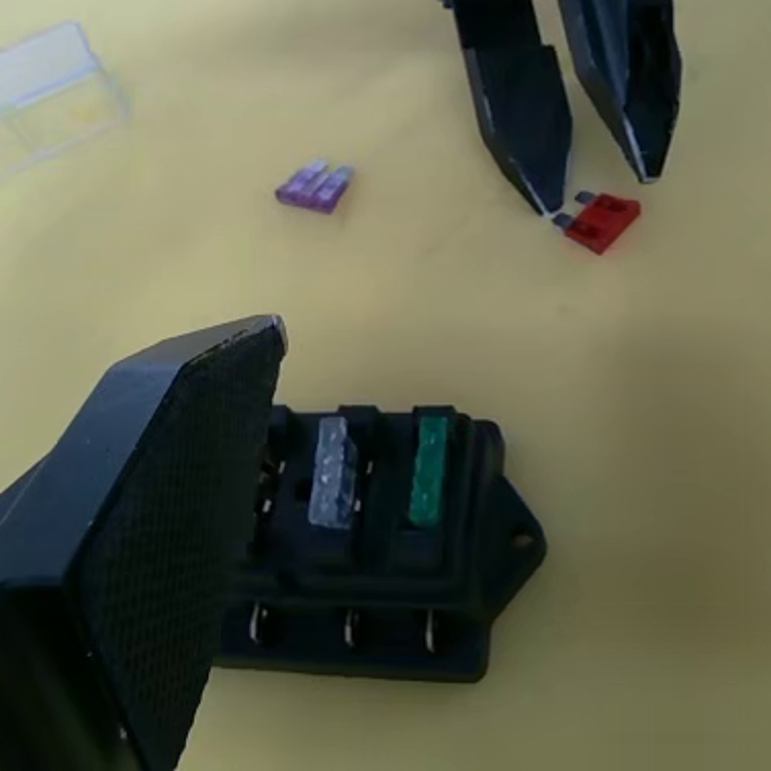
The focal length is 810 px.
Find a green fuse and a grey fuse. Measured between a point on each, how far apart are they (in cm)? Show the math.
Green fuse: pixel (426, 469), depth: about 13.7 cm
Grey fuse: pixel (338, 469), depth: about 14.1 cm
Offset across the image: about 1.6 cm
Depth offset = 14.1 - 13.7 = 0.4 cm
Distance = sqrt(offset across the image^2 + depth offset^2) = sqrt(1.6^2 + 0.4^2) = 1.6 cm
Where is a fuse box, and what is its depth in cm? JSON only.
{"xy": [371, 538], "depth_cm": 14.0}
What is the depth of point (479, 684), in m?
0.148
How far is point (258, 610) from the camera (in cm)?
14.7
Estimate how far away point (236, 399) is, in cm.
8.9
